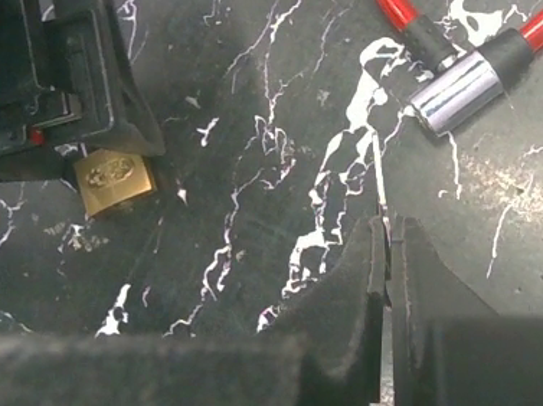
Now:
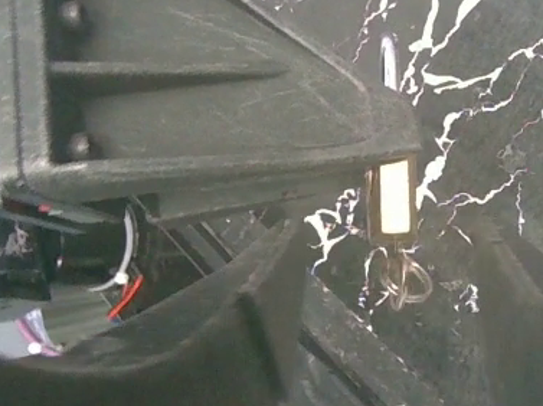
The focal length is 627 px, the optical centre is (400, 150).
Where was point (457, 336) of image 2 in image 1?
[62, 276]
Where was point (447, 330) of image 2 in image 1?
[52, 273]
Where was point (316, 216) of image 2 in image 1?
out of view
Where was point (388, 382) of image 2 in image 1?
out of view
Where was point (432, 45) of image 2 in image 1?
hidden
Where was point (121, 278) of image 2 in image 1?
out of view
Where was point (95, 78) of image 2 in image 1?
out of view
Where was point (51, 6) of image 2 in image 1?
out of view
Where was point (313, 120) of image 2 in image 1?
out of view
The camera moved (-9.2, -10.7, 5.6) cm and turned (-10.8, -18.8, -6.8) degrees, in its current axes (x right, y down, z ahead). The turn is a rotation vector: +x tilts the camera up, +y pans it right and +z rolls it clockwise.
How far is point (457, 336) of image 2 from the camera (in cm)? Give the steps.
In image 1: (62, 276)
Lens distortion: small
Without the rotation = (62, 276) rotated by (10.8, 18.8, 6.8) degrees = (293, 124)
Disparity in y = 124 - 336 = -212 px
Pixels from centre = 124 - 150 = -26 px
Depth = (focal length × move down - pixels from centre × move ahead) / disparity = (627 × (-10.7) - (-26) × 5.6) / (-212) = (-6708.9 - (-145.6)) / (-212) = -6563.3 / (-212) = 31.0 cm
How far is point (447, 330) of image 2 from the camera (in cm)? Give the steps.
In image 1: (52, 273)
Lens distortion: small
Without the rotation = (52, 273) rotated by (10.8, 18.8, 6.8) degrees = (286, 120)
Disparity in y = 120 - 330 = -210 px
Pixels from centre = 120 - 150 = -30 px
Depth = (focal length × move down - pixels from centre × move ahead) / disparity = (627 × (-10.7) - (-30) × 5.6) / (-210) = (-6708.9 - (-168)) / (-210) = -6540.9 / (-210) = 31.1 cm
